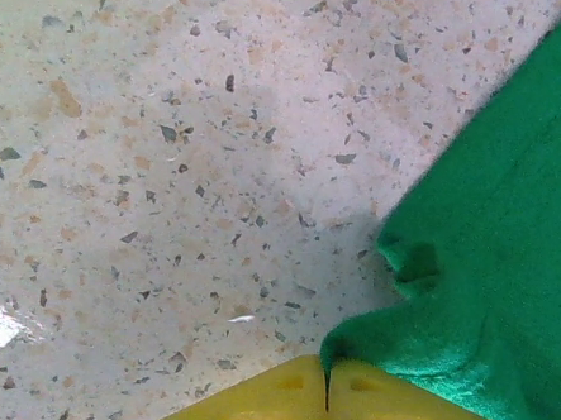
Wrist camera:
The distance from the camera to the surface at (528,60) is 10.9 centimeters.
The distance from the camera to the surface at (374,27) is 10.3 centimeters.
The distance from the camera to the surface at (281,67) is 10.1 centimeters.
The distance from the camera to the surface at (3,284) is 9.9 centimeters.
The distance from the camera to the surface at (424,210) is 10.9 centimeters.
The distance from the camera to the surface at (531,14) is 10.7 centimeters.
